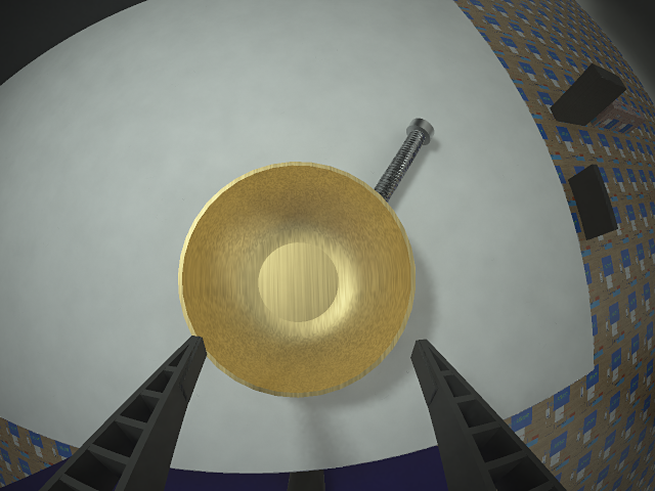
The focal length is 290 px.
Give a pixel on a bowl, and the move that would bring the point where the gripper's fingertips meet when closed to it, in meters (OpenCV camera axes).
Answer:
[297,279], offset (-0.015, -0.022, 0.093)

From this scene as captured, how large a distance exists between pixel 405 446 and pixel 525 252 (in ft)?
0.686

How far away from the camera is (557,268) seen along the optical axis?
237mm

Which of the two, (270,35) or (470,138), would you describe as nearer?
(470,138)

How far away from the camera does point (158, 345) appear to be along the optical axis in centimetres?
20.4

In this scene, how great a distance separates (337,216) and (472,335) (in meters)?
0.153

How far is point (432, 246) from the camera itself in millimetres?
235

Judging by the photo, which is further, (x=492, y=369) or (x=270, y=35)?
(x=270, y=35)

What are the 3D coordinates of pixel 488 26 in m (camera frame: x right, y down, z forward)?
(1.186, -1.555, 1.424)

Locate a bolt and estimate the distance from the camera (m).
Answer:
[404,157], 0.232 m

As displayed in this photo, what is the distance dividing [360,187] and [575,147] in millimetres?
1858

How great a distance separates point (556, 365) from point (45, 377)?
0.543 meters

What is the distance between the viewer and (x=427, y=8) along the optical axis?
32.5 cm

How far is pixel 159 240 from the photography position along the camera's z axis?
22.5cm

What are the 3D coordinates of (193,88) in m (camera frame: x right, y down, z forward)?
(-0.147, -0.177, 0.266)

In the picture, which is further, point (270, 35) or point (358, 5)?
point (358, 5)

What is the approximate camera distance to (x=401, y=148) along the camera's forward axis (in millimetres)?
238

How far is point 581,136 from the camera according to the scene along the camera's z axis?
4.057 feet

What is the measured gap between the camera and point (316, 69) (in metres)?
0.276
